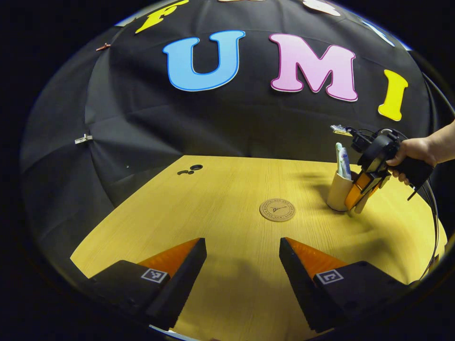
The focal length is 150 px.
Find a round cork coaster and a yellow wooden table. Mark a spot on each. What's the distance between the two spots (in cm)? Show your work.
Round cork coaster: at (277, 210), depth ≈ 35.3 cm
Yellow wooden table: at (207, 203), depth ≈ 38.0 cm
Difference in the image plane ≈ 17.7 cm
Depth difference = 38.0 - 35.3 = 2.7 cm
Distance = √(difference in the image plane² + depth difference²) = √(17.7² + 2.7²) = 17.9 cm
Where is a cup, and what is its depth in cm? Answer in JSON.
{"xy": [339, 192], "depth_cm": 32.6}
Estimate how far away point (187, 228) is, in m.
0.30
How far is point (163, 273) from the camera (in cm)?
6.8
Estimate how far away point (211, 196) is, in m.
0.41
